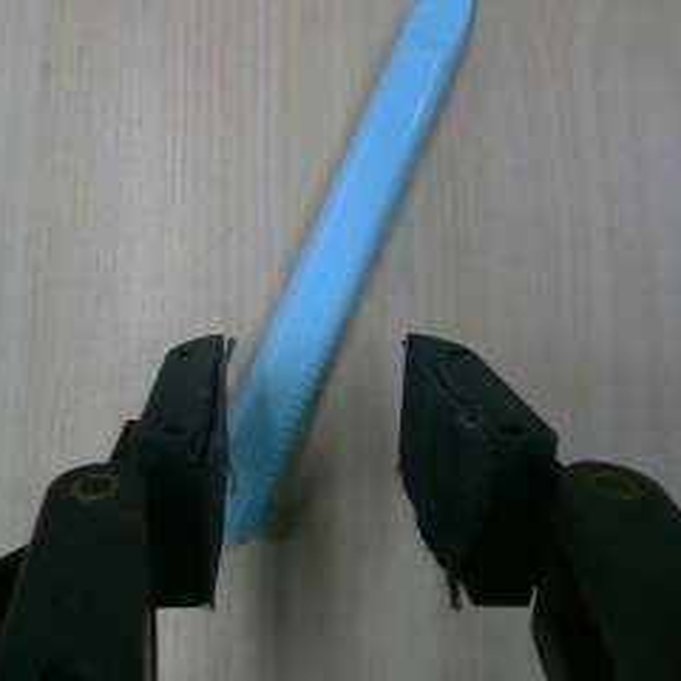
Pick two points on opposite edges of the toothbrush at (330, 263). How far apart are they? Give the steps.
Real size: about 1.3 cm
Edges: (302, 251), (364, 278)
Size in pixels = sqrt((364 - 302)^2 + (278 - 251)^2) = 68 px
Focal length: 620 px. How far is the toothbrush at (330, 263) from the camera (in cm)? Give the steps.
Depth = focal length * real size / size in pixels = 620 * 1.3 / 68 = 11.9 cm
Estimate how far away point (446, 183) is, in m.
0.125
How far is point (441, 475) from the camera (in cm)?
8.3
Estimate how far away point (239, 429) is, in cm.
11.5
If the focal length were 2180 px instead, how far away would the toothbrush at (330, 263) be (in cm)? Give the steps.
Depth = focal length * real size / size in pixels = 2180 * 1.3 / 68 = 41.7 cm
